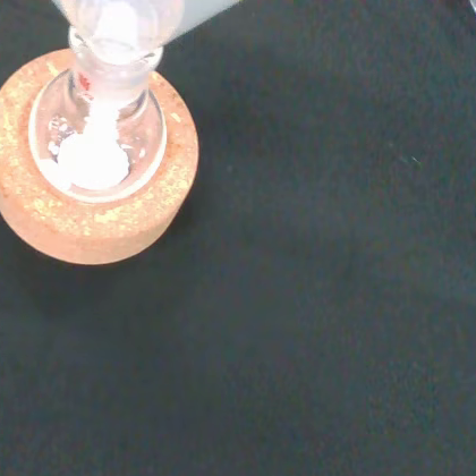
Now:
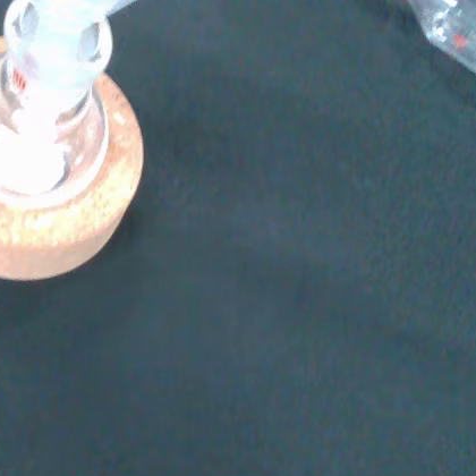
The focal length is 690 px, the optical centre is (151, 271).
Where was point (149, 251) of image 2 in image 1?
[205, 234]
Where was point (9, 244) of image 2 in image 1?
[81, 236]
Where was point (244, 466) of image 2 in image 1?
[296, 427]
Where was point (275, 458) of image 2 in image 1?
[326, 420]
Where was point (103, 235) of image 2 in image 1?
[164, 224]
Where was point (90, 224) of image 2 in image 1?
[151, 216]
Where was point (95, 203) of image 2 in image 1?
[156, 196]
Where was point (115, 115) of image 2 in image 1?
[171, 114]
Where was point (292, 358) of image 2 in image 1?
[341, 329]
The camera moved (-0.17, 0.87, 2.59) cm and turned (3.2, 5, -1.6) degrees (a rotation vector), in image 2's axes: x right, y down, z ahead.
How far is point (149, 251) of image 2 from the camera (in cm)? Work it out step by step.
Same point in image 1: (205, 234)
Lens distortion: small
Corrected for the turn = (205, 234) rotated by (-3.2, -5, 1.6) degrees = (145, 273)
Shift in y = 273 - 251 = 22 px
Pixels from centre = 273 - 271 = 2 px
Depth = (focal length * move down - pixels from centre * move ahead) / shift = (690 * 0.87 - 2 * 2.59) / 22 = (600.3 - 5.18) / 22 = 595.12 / 22 = 27.1 cm
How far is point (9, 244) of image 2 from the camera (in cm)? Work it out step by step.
Same point in image 1: (81, 236)
Lens distortion: small
Corrected for the turn = (81, 236) rotated by (-3.2, -5, 1.6) degrees = (20, 272)
Shift in y = 272 - 244 = 28 px
Pixels from centre = 272 - 271 = 1 px
Depth = (focal length * move down - pixels from centre * move ahead) / shift = (690 * 0.87 - 1 * 2.59) / 28 = (600.3 - 2.59) / 28 = 597.71 / 28 = 21.3 cm
